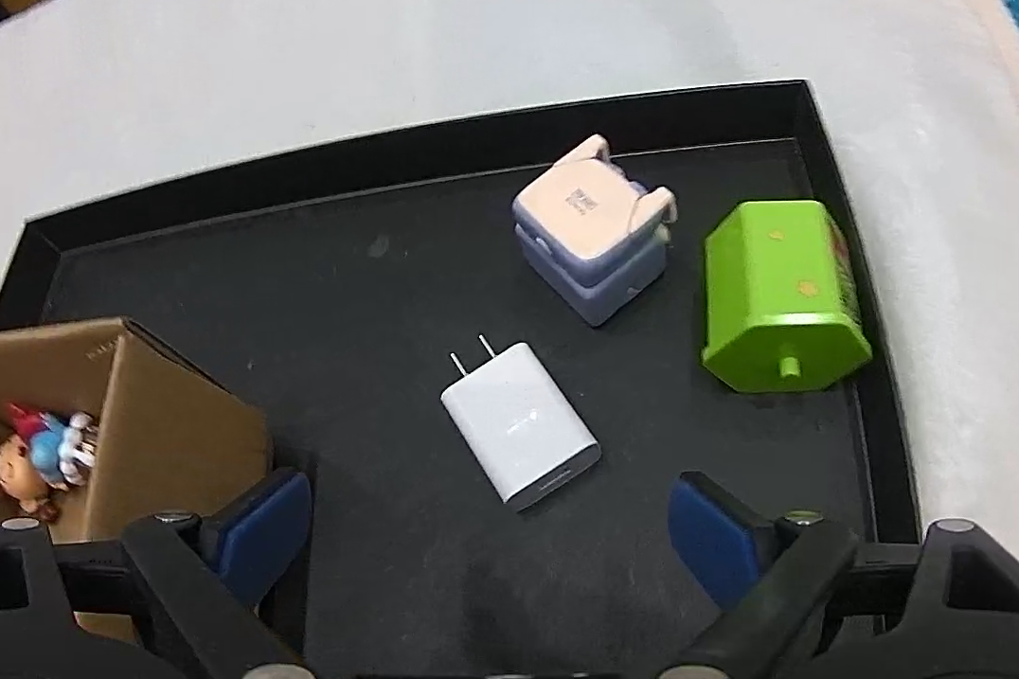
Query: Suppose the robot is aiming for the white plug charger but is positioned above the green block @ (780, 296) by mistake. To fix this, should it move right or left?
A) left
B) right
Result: A) left
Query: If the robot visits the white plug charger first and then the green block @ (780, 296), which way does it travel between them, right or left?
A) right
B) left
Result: A) right
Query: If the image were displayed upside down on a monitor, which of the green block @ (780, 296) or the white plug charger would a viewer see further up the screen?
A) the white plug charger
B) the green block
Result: A) the white plug charger
